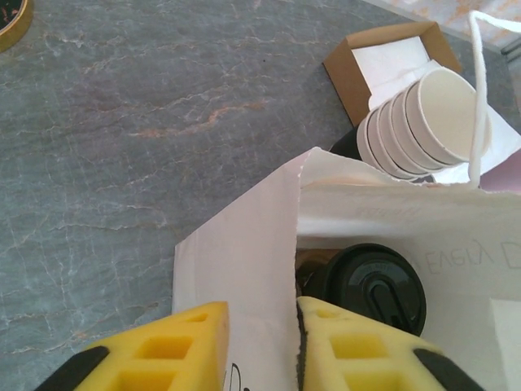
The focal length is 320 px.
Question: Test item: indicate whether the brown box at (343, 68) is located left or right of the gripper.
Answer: Right

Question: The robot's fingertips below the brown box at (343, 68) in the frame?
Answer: Yes

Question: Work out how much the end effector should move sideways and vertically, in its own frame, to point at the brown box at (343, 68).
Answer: 4.5 in right; 1.5 in up

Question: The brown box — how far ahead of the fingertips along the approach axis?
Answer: Approximately 16.2 in

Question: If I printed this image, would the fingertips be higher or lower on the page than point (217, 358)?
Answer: Higher

